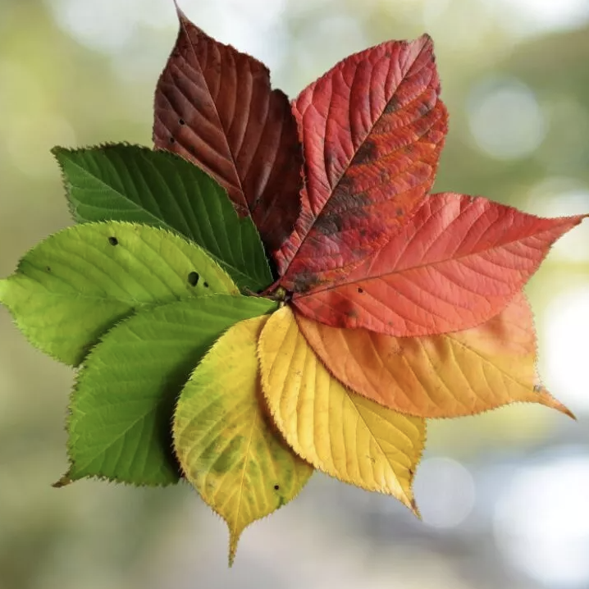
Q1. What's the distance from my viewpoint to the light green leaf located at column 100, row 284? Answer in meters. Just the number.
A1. 0.280

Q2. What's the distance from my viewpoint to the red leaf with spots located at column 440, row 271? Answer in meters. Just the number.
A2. 0.289

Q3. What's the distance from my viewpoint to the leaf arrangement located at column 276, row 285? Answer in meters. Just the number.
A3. 0.287

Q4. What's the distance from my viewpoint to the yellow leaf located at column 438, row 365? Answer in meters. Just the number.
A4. 0.293

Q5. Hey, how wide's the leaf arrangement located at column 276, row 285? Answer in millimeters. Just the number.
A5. 184

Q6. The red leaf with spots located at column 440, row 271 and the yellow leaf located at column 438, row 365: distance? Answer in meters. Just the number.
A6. 0.032

